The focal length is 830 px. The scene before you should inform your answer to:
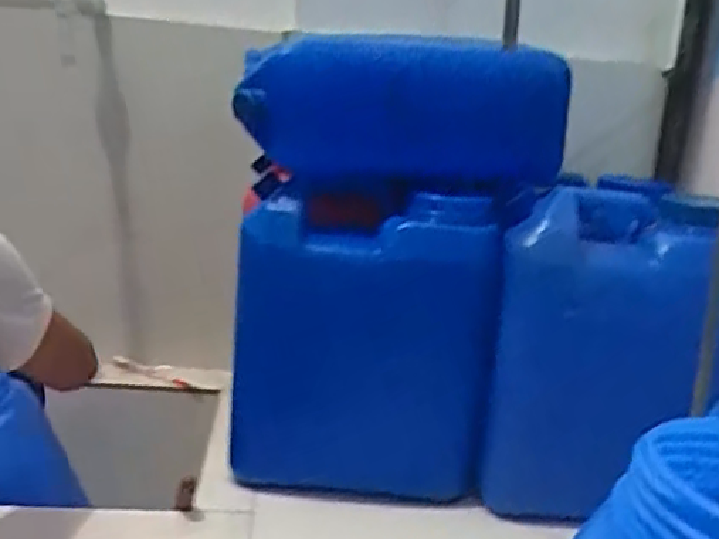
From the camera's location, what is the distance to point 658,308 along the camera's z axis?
1.086 meters

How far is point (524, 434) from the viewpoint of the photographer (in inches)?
46.91

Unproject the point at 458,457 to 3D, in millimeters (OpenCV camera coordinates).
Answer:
(149, 281, 1242)

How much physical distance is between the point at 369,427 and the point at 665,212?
52.2 cm

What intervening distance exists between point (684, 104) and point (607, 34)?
0.175 metres

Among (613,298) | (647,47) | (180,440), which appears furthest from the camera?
(180,440)

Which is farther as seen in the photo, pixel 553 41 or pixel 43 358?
pixel 553 41

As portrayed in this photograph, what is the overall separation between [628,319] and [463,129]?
1.105 ft

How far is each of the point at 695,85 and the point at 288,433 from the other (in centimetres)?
81.1

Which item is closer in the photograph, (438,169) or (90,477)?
(438,169)

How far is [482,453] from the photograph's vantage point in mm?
1213

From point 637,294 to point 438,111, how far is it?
1.151 feet

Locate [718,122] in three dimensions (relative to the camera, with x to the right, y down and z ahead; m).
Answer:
(0.563, -0.230, 1.284)

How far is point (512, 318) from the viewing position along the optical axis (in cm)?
107.6

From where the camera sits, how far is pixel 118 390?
1.455m

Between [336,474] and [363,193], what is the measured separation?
16.76 inches

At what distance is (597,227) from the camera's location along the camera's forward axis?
1046mm

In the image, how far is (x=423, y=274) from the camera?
111.5 cm

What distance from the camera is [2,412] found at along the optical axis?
1.078 m

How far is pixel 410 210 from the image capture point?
105.8 centimetres

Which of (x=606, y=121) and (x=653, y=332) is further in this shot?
(x=606, y=121)

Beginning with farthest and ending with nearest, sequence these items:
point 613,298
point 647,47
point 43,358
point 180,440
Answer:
point 180,440 → point 647,47 → point 613,298 → point 43,358

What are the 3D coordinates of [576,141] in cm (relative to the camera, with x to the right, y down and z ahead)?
(35.0, -20.7, 133.2)
